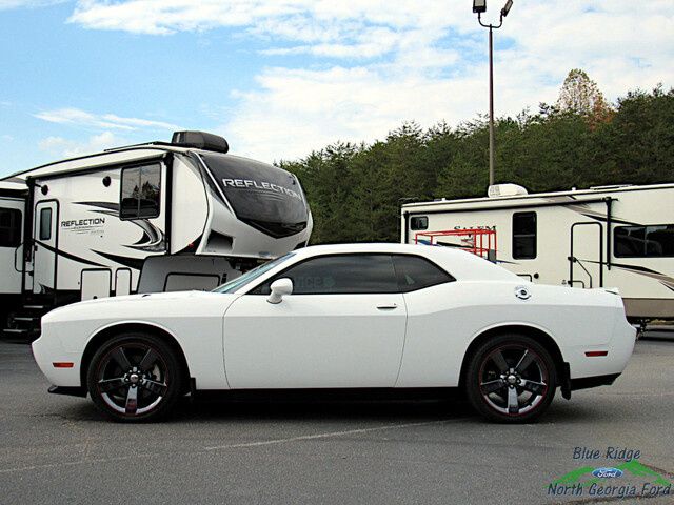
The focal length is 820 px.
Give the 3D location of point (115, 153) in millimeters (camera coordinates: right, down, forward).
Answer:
(-3563, -1600, 13234)

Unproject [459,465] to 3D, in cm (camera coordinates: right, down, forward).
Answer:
(79, 137, 529)

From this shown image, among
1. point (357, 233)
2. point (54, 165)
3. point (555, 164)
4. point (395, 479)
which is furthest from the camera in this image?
point (357, 233)

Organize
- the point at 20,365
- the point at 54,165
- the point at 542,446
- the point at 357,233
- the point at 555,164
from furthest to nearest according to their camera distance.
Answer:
1. the point at 357,233
2. the point at 555,164
3. the point at 54,165
4. the point at 20,365
5. the point at 542,446

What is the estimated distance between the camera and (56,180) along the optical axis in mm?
14367

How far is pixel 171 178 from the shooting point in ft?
40.5

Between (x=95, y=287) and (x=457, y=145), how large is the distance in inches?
1384

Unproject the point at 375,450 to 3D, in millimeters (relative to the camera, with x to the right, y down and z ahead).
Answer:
(266, 1373, 5695)

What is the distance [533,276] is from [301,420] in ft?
33.6

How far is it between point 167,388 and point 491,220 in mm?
11273

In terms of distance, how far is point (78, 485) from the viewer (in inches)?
189

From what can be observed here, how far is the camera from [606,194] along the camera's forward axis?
1527cm

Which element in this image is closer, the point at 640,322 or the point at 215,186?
the point at 215,186

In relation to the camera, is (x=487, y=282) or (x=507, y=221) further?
(x=507, y=221)

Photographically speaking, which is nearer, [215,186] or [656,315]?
[215,186]

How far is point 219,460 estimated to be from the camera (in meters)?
5.39

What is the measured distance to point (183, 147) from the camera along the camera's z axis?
12719 millimetres

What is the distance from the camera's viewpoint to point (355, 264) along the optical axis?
6852 millimetres

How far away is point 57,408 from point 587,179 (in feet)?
107

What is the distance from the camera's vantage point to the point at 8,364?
11.1 meters

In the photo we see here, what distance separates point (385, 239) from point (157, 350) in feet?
128

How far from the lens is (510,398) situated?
6582 mm

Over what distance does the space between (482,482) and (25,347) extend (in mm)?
10849
